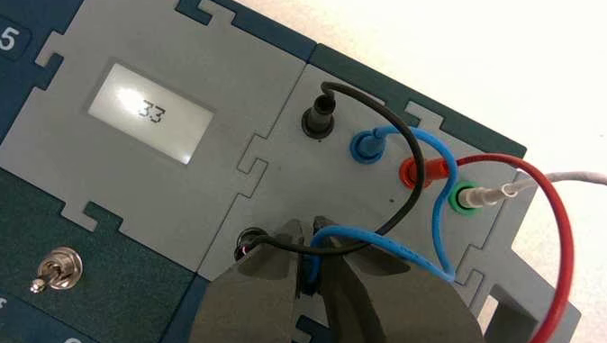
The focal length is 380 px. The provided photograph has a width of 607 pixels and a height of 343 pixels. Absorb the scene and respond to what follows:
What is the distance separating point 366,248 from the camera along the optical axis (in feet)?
0.354

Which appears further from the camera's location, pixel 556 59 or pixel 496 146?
pixel 556 59

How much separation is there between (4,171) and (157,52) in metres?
0.082

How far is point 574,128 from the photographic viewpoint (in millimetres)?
262

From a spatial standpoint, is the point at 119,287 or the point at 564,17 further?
the point at 564,17

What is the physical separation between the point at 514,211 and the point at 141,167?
0.159m

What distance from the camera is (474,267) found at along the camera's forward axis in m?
0.163

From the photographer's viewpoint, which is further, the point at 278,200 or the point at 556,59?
the point at 556,59

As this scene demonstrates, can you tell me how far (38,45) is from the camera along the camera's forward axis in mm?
160

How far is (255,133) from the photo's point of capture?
0.532ft

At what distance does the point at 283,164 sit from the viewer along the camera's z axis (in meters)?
0.162

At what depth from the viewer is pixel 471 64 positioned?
26.1cm

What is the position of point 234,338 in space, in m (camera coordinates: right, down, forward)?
(-0.013, 0.030, 0.070)

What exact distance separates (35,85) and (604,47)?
34.2 centimetres

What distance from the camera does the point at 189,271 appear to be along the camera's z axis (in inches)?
6.21

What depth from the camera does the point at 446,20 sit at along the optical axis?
26.2 centimetres

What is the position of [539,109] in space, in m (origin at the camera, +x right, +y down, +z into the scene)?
(0.158, -0.042, 0.262)

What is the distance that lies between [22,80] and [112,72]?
0.129ft

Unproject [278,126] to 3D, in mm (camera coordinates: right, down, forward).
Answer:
(-11, -19, 163)

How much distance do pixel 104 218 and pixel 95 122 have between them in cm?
4.1

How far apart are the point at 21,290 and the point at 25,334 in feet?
0.059
